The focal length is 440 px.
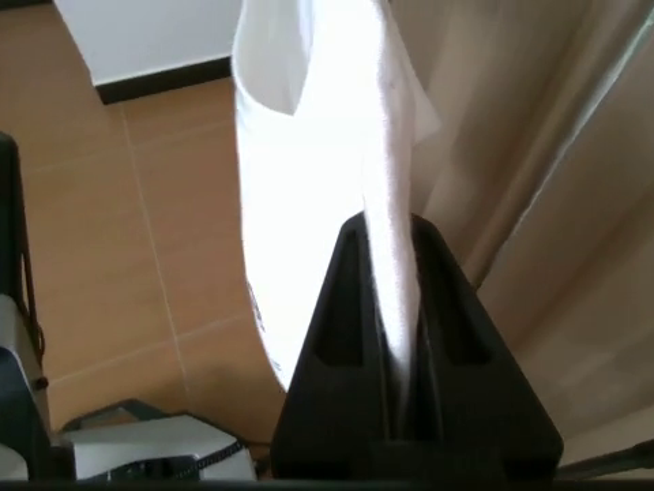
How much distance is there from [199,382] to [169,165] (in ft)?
2.489

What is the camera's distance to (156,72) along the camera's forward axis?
1658mm

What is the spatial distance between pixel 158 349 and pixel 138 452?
0.364 m

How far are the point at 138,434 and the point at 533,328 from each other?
0.900m

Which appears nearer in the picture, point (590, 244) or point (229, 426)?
point (590, 244)

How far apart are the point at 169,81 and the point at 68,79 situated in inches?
15.18

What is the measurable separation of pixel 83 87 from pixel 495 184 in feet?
5.154

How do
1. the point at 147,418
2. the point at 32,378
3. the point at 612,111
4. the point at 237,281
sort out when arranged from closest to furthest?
1. the point at 32,378
2. the point at 612,111
3. the point at 147,418
4. the point at 237,281

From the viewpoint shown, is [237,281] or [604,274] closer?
[604,274]

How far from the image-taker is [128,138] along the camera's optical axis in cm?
157.6

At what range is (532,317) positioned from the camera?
39.13 inches

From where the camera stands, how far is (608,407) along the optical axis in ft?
2.884

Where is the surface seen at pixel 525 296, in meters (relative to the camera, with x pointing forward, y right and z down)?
(0.983, 0.461, 0.118)

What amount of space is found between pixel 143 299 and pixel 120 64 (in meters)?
0.892

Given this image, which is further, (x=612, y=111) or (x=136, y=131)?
(x=136, y=131)

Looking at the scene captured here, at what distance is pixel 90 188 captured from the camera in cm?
146.4

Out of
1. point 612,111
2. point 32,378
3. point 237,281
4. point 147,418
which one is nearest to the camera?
point 32,378

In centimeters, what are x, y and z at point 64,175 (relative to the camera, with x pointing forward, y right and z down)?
(148.9, -87.1, -23.4)

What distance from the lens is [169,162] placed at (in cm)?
153.2

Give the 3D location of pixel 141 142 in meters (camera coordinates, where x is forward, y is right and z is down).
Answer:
(1.572, -0.655, -0.364)

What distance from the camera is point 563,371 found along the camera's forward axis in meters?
0.971

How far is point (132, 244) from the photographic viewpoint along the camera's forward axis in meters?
1.368

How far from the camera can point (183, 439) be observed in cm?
91.2
